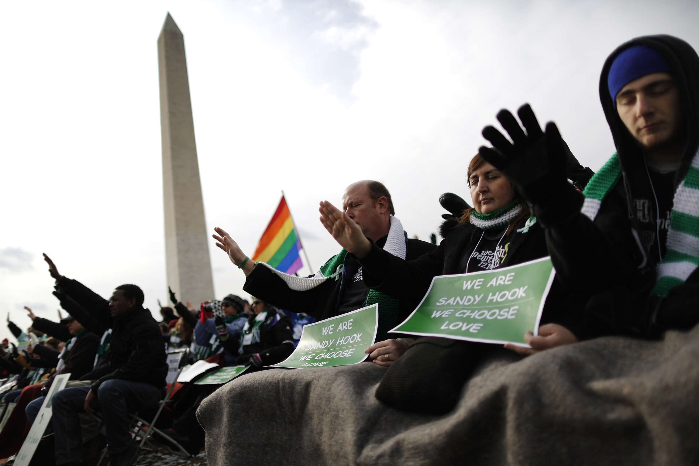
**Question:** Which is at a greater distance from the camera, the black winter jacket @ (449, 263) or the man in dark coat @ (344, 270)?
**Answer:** I think the man in dark coat.

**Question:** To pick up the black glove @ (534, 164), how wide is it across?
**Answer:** Roughly 0.13m.

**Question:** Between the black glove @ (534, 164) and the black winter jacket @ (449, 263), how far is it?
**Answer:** Approximately 0.63m.

